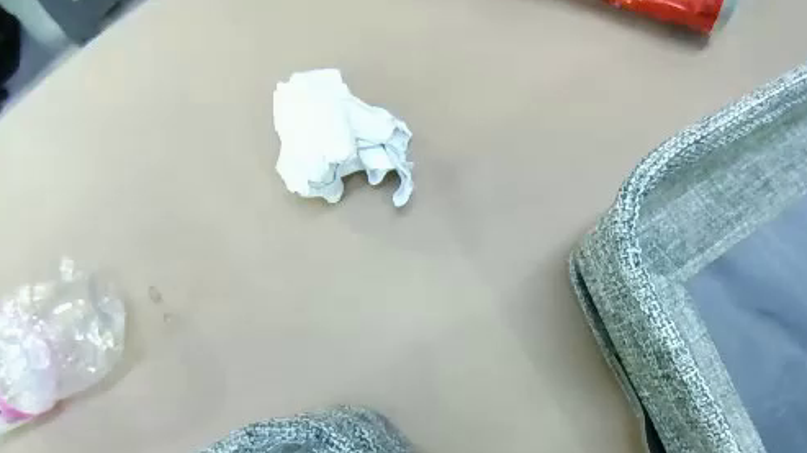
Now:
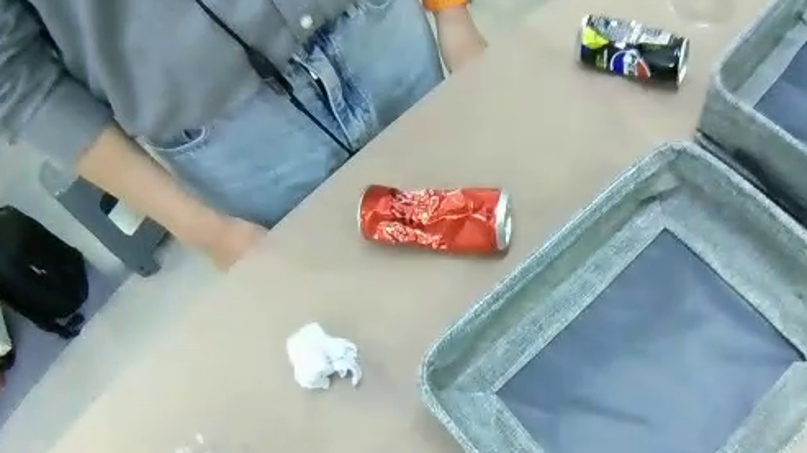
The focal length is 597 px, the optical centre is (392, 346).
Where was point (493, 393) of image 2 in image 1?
[681, 282]
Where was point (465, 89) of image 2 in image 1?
out of view
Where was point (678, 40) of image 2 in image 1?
out of view
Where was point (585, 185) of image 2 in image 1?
out of view
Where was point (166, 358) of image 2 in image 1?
[47, 116]
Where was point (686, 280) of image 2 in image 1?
out of view
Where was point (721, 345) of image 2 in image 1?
out of view
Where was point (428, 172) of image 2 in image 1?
out of view
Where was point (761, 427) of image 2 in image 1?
out of view
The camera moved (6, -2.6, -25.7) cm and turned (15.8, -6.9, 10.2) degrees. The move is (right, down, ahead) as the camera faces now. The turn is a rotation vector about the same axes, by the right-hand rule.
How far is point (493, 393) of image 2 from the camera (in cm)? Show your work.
In image 1: (681, 282)
Lens distortion: too large to triangulate
Depth: about 46.5 cm
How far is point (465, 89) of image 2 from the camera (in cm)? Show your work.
In image 1: out of view, so can't triangulate
Depth: about 58.4 cm
